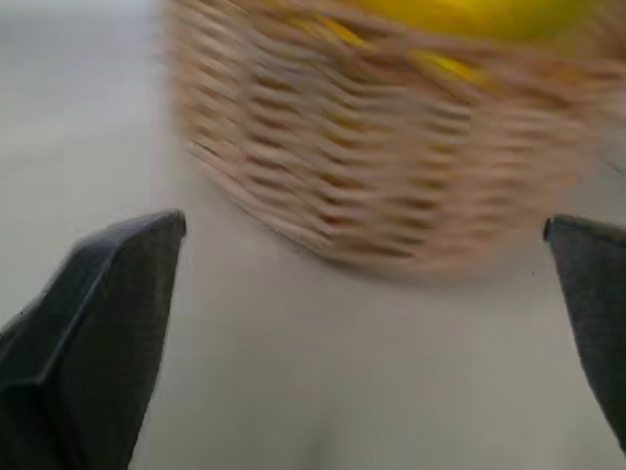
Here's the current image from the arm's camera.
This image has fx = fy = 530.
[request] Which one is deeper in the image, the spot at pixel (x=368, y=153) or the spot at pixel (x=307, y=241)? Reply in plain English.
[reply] That's the spot at pixel (x=307, y=241).
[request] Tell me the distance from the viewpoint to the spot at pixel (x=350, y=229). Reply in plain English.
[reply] Roughly 18.6 centimetres from the viewpoint.
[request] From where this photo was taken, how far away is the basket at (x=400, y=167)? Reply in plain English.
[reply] About 16.2 centimetres.
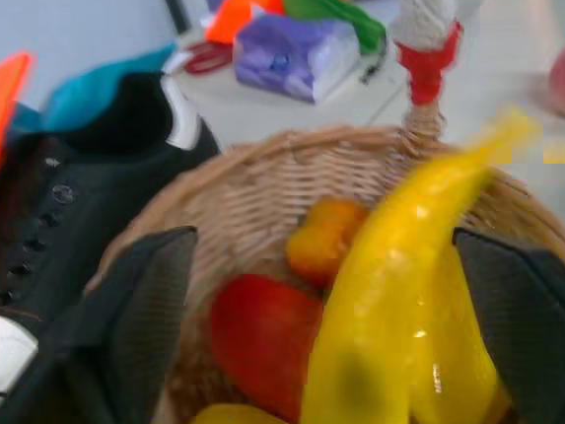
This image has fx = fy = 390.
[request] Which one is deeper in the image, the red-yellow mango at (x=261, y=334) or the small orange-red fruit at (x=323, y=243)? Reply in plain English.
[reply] That's the small orange-red fruit.
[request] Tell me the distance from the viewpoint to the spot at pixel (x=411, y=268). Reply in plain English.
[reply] Roughly 13.7 centimetres from the viewpoint.
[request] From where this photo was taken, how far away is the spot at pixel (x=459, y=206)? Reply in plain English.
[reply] About 16.0 centimetres.
